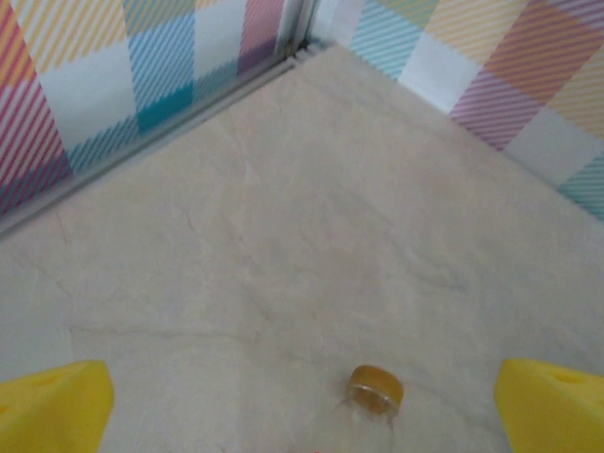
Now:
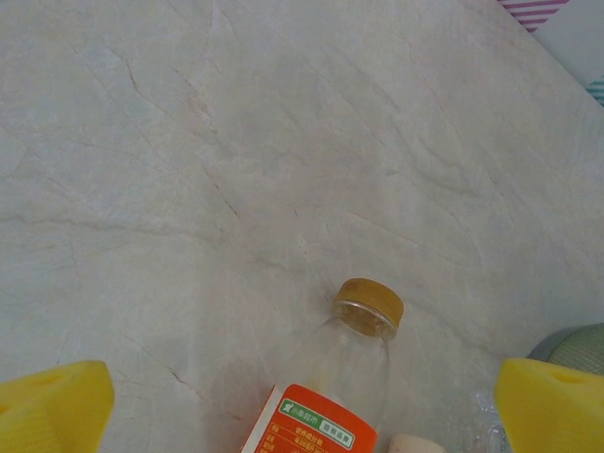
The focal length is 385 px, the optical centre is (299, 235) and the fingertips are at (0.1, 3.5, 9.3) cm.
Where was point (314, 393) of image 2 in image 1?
out of view
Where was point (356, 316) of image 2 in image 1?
[365, 397]
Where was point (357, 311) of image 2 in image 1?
[365, 393]
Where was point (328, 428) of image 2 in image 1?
out of view
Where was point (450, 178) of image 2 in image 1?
[440, 277]
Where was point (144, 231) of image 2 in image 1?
[199, 336]
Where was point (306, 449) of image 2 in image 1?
out of view
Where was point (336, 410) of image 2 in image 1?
out of view
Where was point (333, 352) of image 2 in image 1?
[347, 428]
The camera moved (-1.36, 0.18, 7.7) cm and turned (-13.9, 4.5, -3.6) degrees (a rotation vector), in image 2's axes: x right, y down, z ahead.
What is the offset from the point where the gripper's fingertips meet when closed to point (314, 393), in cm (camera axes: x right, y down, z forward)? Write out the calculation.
Same point in image 1: out of view, so can't triangulate
Depth by eye ≈ 17.9 cm
Right of the camera = (x - centre x) × depth / focal length = (314 - 299) × 17.9 / 385 = 0.7 cm
Down from the camera = (y - centre y) × depth / focal length = (393 - 235) × 17.9 / 385 = 7.3 cm
Offset = (right, down, depth) - fingertips = (0.7, 7.3, 17.9) - (0.1, 3.5, 9.3) = (0.6, 3.8, 8.6) cm
Between the fingers? no
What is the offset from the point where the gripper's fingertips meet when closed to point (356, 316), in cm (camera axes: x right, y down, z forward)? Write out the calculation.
Same point in image 1: (365, 397)
Lens distortion: small
With the camera's turn undone = (365, 397) rotated by (13.9, -4.5, 3.6) degrees = (324, 297)
Shift in x = 324 - 356 = -32 px
Pixels from centre = 324 - 299 = 25 px
Depth = (focal length × move right - pixels from centre × move ahead) / shift = (385 × (-1.36) - 25 × 7.7) / (-32) = (-523.6 - 192.5) / (-32) = -716.1 / (-32) = 22.4 cm
Right of the camera = (x - centre x) × depth / focal length = (356 - 299) × 22.4 / 385 = 3.3 cm
Down from the camera = (y - centre y) × depth / focal length = (316 - 235) × 22.4 / 385 = 4.7 cm
Offset = (right, down, depth) - fingertips = (3.3, 4.7, 22.4) - (0.1, 3.5, 9.3) = (3.2, 1.2, 13.1) cm
Between the fingers? no
